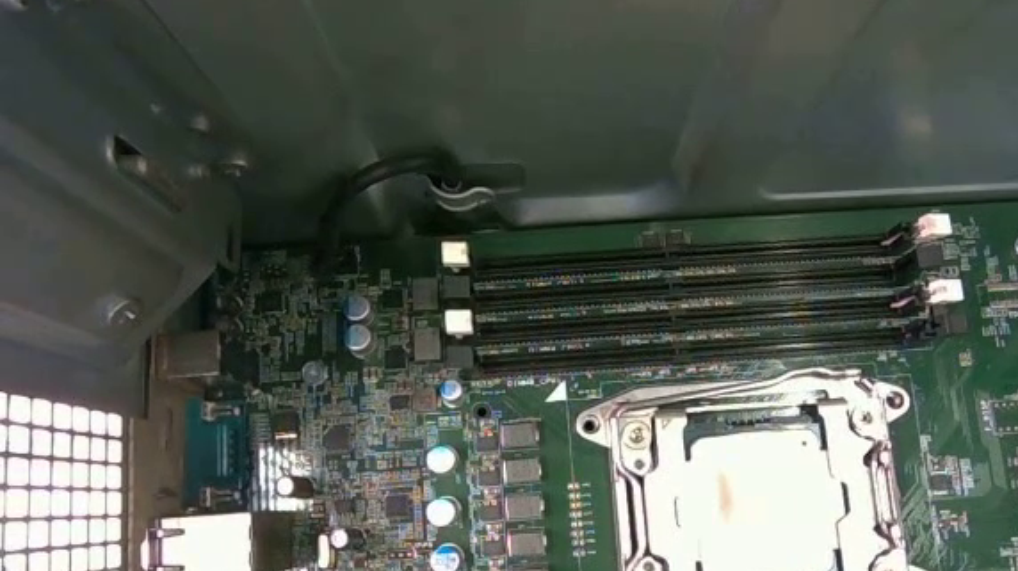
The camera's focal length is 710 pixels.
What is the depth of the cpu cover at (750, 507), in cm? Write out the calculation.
Real size: about 8.4 cm
Edge pixels: (614, 522), (897, 492)
Apparent size = sqrt((897 - 614)^2 + (522 - 492)^2) = 285 px
Distance = focal length * real size / apparent size = 710 * 8.4 / 285 = 20.9 cm
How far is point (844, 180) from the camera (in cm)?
21.1
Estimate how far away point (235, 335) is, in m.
0.209
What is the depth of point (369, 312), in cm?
20.9
